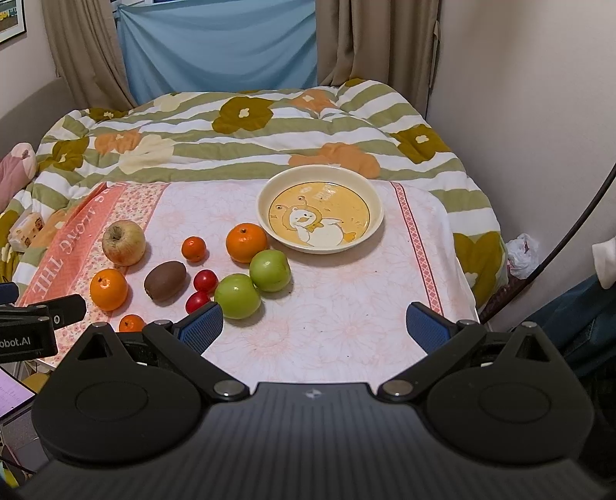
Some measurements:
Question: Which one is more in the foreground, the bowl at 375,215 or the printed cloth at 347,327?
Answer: The printed cloth

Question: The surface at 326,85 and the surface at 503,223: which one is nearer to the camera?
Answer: The surface at 503,223

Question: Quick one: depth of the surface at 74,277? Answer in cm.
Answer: Approx. 36.5 cm

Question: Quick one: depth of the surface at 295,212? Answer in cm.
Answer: Approx. 46.8 cm

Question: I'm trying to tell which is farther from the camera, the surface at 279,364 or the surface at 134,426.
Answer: The surface at 279,364

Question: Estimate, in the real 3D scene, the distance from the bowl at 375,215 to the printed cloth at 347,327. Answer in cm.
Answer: Approx. 18.5 cm

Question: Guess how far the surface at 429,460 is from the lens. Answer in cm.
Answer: Approx. 3.5 cm

